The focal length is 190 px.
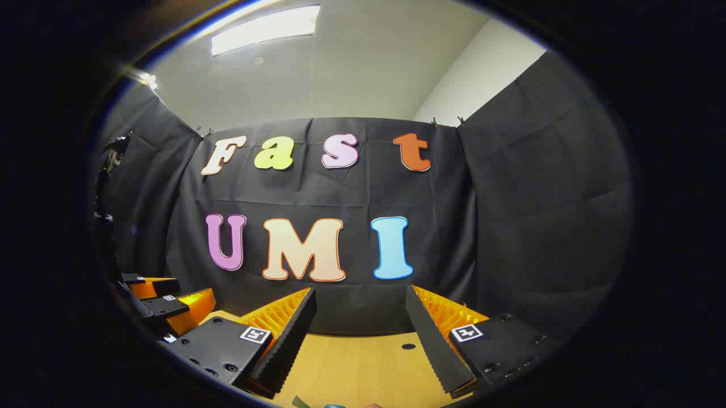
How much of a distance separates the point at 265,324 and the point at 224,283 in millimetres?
898

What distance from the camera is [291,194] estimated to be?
0.833 m

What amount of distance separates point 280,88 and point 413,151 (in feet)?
7.289

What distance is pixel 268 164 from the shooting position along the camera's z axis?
0.873 metres

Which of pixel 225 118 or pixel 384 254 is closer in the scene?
pixel 384 254

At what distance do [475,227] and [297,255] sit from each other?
87.1cm

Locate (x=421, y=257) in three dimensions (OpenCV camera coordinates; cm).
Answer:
(26.1, 24.8, 76.5)

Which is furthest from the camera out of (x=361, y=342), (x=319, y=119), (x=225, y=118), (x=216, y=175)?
(x=225, y=118)

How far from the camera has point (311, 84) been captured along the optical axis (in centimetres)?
177.7

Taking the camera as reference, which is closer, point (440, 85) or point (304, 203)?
point (304, 203)

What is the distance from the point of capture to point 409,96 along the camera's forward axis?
78.36 inches

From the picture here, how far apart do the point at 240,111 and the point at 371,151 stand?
268.2 centimetres

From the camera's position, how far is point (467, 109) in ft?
3.742

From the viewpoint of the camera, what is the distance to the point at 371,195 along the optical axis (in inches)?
34.01

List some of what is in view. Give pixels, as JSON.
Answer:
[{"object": "tabletop", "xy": [351, 362]}]

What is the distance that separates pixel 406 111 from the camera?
229.6cm

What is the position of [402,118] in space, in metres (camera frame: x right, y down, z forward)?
(0.611, -1.600, 2.470)

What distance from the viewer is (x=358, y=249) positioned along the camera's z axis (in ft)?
2.558
